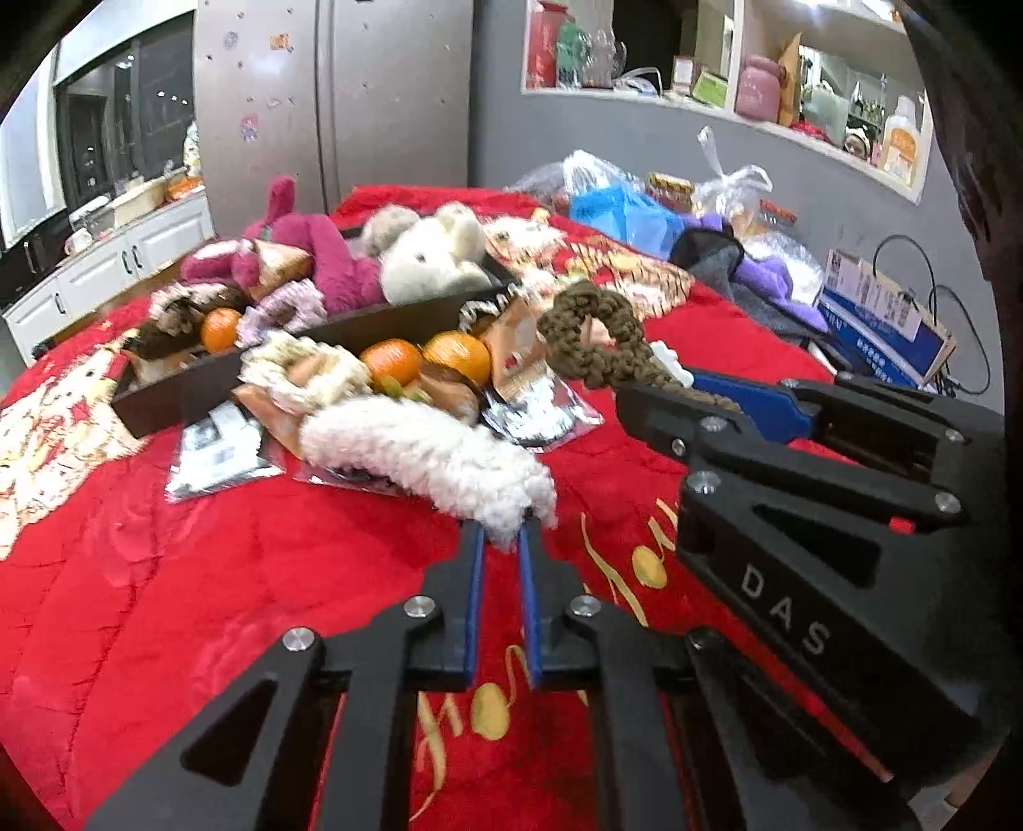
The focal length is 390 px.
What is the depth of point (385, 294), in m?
0.274
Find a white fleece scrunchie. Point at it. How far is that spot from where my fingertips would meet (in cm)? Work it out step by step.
Where the fingertips would meet: at (501, 530), depth ≈ 13.1 cm
White fleece scrunchie: at (488, 480), depth ≈ 12.4 cm
Ahead = object depth − fingertip depth = 12.4 − 13.1 = -0.7 cm
Right of the fingertips ≈ -0.4 cm
Down from the fingertips ≈ -1.8 cm
Total distance = √(ahead² + right² + down²) = √((-0.7)² + (-0.4)² + (-1.8)²) = 2.0 cm
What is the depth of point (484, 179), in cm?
119.2
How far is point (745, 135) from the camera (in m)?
0.429
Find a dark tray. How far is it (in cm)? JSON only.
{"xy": [183, 396], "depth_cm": 19.5}
